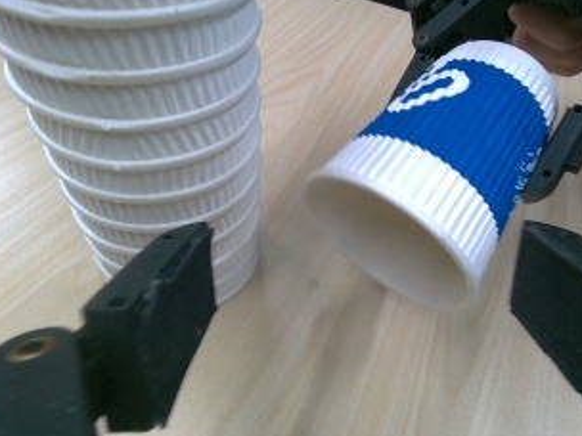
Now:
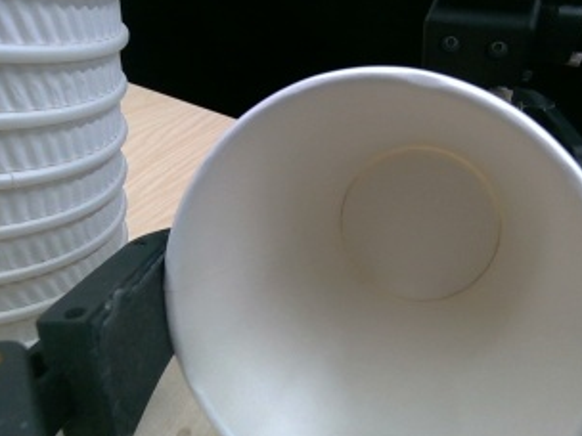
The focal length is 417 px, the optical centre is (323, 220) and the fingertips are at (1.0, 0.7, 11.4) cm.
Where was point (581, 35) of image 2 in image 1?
out of view
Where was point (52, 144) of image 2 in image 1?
out of view
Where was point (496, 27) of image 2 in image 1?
out of view
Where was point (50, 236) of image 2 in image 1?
[206, 80]
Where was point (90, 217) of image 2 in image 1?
[236, 62]
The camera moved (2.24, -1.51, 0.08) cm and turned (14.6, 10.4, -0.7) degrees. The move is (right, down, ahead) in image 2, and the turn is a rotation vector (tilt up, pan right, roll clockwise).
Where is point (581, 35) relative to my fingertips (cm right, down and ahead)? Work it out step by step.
Match in image 1: out of view, so can't triangulate
Estimated depth ≈ 16.2 cm
Right of the camera = (x - centre x) · depth / focal length = (581 - 323) · 16.2 / 417 = 10.0 cm
Down from the camera = (y - centre y) · depth / focal length = (35 - 220) · 16.2 / 417 = -7.2 cm
From the fingertips = (right, down, depth) - fingertips = (10.0, -7.2, 16.2) - (1.0, 0.7, 11.4) = (9.0, -7.9, 4.8) cm
Would the fingertips close on that exact spot? no
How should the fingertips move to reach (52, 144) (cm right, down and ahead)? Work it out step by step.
Match in image 1: out of view, so can't triangulate
Estimated depth ≈ 10.7 cm
Right of the camera = (x - centre x) · depth / focal length = (52 - 323) · 10.7 / 417 = -7.0 cm
Down from the camera = (y - centre y) · depth / focal length = (144 - 220) · 10.7 / 417 = -2.0 cm
From the fingertips = (right, down, depth) - fingertips = (-7.0, -2.0, 10.7) - (1.0, 0.7, 11.4) = (-8.0, -2.7, -0.7) cm
Would the fingertips close on that exact spot? no
